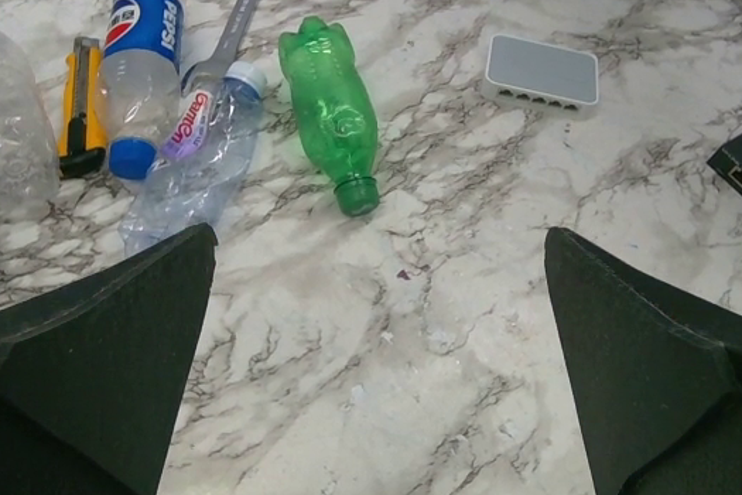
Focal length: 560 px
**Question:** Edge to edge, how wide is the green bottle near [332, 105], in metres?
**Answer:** 0.058m

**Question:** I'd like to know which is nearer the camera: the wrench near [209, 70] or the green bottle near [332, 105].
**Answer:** The green bottle

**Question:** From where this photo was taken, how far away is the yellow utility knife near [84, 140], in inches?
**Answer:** 16.2in

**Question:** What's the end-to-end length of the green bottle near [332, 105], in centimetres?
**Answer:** 16.1cm

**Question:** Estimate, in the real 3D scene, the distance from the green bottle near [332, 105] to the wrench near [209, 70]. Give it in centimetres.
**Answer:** 14.0cm

